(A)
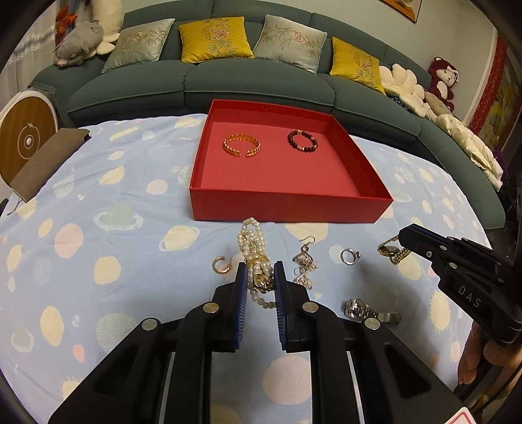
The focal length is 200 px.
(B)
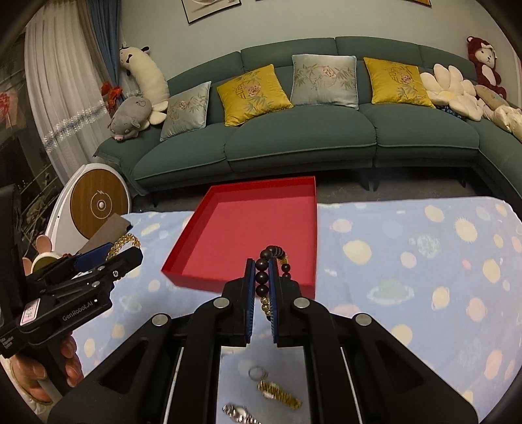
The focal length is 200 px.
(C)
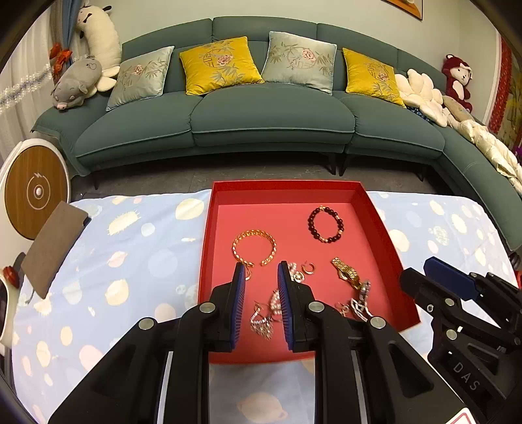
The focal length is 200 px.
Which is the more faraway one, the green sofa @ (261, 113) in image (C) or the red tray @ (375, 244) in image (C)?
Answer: green sofa
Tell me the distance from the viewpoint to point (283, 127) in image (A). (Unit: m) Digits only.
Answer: 0.378
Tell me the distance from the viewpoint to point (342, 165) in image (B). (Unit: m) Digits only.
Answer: 0.887
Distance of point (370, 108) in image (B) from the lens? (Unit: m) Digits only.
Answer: 0.860
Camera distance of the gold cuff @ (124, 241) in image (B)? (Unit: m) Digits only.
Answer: 0.183
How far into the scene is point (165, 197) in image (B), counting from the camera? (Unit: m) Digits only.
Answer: 1.472
